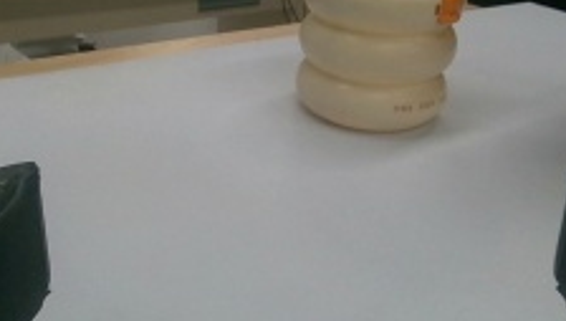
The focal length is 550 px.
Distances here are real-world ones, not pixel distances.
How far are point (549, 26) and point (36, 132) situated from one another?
0.543m

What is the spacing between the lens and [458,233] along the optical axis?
276 millimetres

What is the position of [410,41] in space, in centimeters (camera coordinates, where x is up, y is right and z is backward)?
(7.1, 7.6, -33.3)

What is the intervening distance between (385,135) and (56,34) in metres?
1.296

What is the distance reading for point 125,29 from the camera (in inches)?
59.82

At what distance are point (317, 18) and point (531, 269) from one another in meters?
0.189

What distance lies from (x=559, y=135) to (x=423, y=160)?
111 millimetres

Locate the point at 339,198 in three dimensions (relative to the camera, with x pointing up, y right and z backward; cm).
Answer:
(-2.0, 3.0, -29.5)

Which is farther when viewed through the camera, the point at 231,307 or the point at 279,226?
the point at 279,226

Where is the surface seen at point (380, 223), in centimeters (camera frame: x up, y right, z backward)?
(-3.1, 4.8, -27.8)

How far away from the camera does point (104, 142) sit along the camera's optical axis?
330 mm

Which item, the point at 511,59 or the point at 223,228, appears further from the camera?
the point at 511,59

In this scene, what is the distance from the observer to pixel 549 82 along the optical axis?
0.468m

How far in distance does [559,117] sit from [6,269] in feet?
1.340

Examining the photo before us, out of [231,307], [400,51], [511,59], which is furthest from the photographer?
[511,59]

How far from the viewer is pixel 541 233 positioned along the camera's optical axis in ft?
0.918

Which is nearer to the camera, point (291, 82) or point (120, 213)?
point (120, 213)

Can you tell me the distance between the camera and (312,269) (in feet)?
0.800

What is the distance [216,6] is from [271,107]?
4.354 ft

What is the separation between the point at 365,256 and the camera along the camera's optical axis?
25.5cm

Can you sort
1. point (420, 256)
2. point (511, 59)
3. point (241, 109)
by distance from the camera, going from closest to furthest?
point (420, 256), point (241, 109), point (511, 59)

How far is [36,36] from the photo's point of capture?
1403 millimetres

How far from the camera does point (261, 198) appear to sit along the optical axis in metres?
0.290
